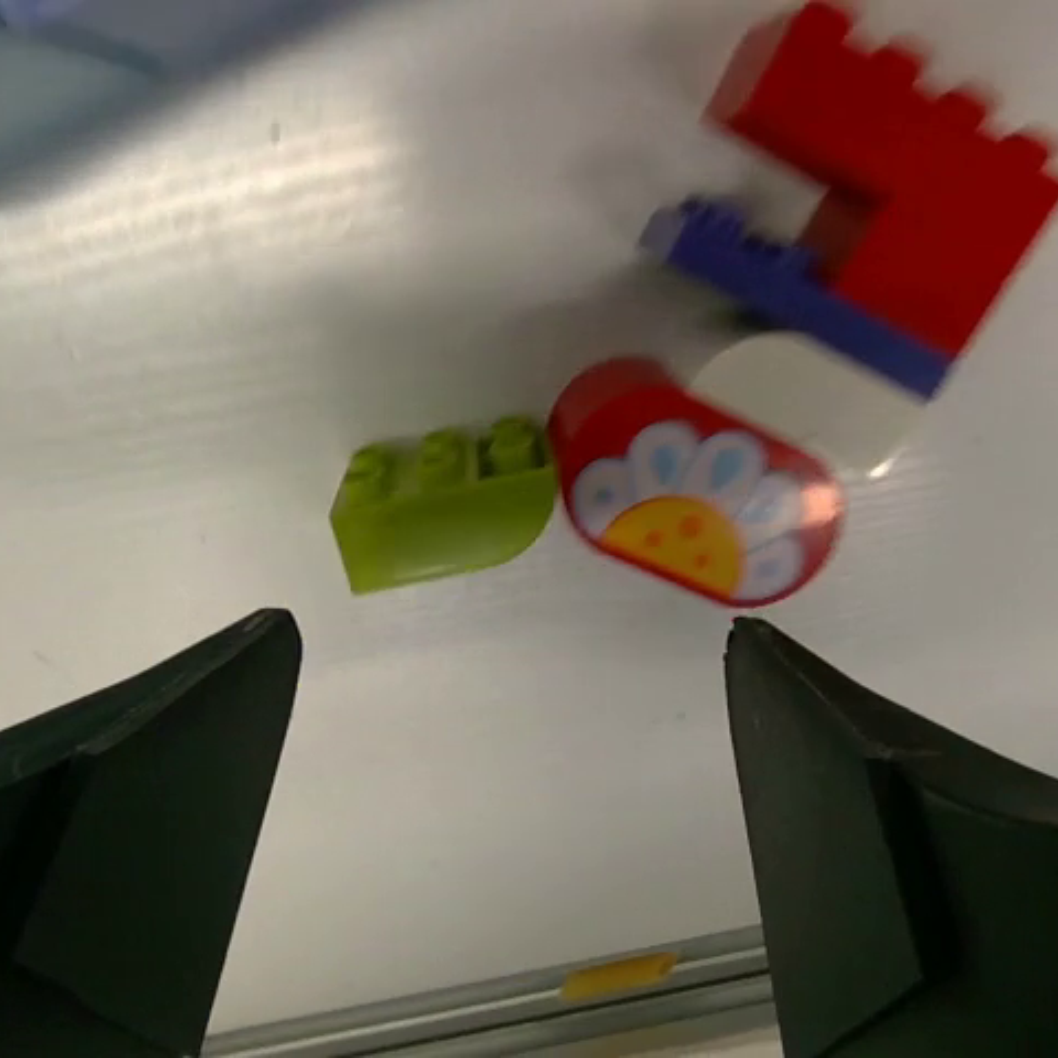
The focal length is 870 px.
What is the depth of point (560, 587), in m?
0.221
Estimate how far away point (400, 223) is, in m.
0.184
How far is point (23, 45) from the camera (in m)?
0.113
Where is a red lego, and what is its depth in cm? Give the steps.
Location: (935, 208)
Opposite edges: (726, 74), (1017, 266)
Size in pixels = √((1017 - 726)² + (266 - 74)²) = 349 px
True size ≈ 6.8 cm
Distance = focal length · true size / size in pixels = 870 · 6.8 / 349 = 17.0 cm
